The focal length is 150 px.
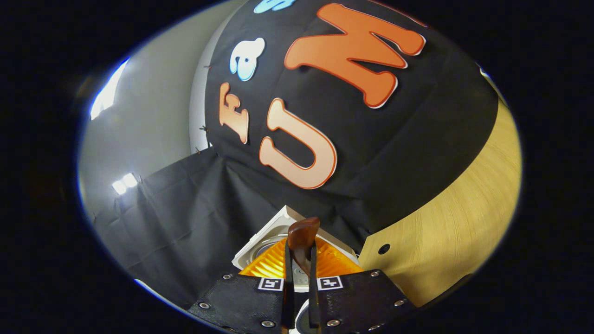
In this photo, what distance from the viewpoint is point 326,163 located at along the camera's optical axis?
500 mm

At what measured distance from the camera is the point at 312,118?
0.432 meters

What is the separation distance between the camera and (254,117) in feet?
1.950

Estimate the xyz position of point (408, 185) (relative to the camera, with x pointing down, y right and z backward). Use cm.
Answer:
(5.4, 36.0, -39.4)

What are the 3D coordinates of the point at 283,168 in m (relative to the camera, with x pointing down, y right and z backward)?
(-0.014, -0.070, -0.655)

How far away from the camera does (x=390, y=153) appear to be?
36.8 centimetres

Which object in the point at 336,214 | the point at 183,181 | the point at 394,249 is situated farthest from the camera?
the point at 183,181

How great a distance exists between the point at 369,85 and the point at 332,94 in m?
0.110

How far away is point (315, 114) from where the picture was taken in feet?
1.376

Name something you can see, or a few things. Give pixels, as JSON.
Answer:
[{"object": "tilted tabletop", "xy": [459, 218]}]

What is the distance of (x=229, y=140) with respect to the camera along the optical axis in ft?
2.874

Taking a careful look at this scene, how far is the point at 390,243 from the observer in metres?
0.473

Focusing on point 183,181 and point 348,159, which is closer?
point 348,159

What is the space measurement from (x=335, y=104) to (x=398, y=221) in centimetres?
59.3

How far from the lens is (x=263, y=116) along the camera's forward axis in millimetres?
552

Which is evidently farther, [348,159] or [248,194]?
[248,194]

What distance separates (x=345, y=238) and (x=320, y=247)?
69.1 centimetres

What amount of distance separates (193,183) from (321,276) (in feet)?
3.731
